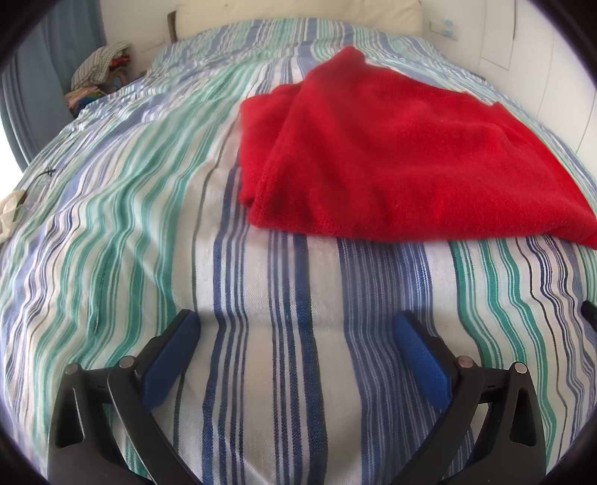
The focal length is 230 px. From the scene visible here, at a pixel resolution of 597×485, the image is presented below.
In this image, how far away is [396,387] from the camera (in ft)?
0.229

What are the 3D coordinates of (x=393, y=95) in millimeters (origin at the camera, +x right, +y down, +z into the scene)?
(102, -158, 184)

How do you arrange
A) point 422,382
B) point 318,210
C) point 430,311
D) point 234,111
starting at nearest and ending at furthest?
point 422,382 → point 430,311 → point 318,210 → point 234,111

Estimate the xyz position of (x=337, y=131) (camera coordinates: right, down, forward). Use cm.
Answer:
(2.6, -7.1, 12.7)

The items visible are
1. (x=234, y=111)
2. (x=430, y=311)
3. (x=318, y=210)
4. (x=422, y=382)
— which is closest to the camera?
(x=422, y=382)

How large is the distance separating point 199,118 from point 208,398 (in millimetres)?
245

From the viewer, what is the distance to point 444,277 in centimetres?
9.2

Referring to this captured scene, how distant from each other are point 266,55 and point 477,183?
2.601 feet

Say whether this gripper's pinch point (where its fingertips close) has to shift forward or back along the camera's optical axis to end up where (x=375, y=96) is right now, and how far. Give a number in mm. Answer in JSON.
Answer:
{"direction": "forward", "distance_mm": 49}

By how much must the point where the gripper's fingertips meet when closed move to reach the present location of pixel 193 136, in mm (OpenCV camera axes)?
(-93, -137, 48)

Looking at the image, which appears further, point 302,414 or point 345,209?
point 345,209

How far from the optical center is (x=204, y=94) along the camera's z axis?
0.279 metres

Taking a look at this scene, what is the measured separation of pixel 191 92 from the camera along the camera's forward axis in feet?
0.987

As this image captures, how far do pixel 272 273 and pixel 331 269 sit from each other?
2.5cm

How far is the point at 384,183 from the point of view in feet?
0.336

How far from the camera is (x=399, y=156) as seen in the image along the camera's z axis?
12.2 centimetres

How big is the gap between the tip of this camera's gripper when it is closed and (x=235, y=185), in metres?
0.080

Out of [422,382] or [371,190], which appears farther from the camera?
[371,190]

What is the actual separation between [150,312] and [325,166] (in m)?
0.108

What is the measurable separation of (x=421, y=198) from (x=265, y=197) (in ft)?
0.249

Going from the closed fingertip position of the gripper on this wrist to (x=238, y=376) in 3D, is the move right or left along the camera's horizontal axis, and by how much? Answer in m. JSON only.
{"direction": "left", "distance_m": 0.021}

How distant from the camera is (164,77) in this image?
631 mm

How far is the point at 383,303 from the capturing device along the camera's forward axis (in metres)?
0.088

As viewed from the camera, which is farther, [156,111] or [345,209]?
[156,111]

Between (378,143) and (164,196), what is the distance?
14.1 cm

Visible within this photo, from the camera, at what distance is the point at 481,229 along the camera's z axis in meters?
0.096

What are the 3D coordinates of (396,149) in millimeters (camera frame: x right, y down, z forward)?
(65, -62, 127)
